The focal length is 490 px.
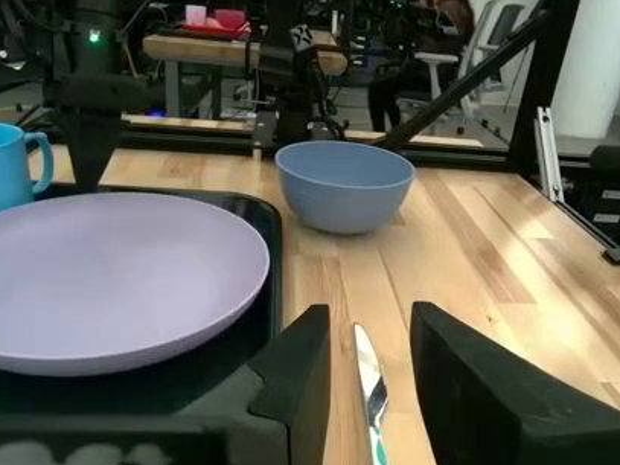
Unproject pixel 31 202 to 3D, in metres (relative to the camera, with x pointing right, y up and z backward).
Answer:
(-0.265, 0.029, -0.480)

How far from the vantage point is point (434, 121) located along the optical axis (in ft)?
2.45

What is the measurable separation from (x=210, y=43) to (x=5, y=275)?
1.58m

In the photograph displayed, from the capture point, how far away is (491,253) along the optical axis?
52.9cm

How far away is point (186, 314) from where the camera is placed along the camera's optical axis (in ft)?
1.24

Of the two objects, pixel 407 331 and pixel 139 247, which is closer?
pixel 407 331

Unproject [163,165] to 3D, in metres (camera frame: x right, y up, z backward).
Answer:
(-0.200, 0.092, -0.689)

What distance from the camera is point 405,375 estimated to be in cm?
34.8

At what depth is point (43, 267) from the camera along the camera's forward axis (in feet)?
1.38

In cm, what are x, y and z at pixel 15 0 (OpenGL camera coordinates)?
(-22.8, 18.0, -39.3)

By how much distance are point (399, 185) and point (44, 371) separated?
34.1cm

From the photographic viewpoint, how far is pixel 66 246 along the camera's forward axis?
444 millimetres

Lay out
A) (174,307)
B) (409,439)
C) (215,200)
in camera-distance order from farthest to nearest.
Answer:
1. (215,200)
2. (174,307)
3. (409,439)

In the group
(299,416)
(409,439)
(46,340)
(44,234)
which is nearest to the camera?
(299,416)

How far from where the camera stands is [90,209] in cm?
46.4

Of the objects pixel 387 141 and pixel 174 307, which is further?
pixel 387 141

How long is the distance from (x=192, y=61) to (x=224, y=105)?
94.2cm

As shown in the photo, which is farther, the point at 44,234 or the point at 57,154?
the point at 57,154

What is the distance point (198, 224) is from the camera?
1.557 ft

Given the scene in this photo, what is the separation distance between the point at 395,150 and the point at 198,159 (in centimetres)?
30.0

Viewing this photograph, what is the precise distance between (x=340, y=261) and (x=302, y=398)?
424mm

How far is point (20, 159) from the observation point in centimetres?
45.5

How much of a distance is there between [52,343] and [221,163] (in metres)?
0.42
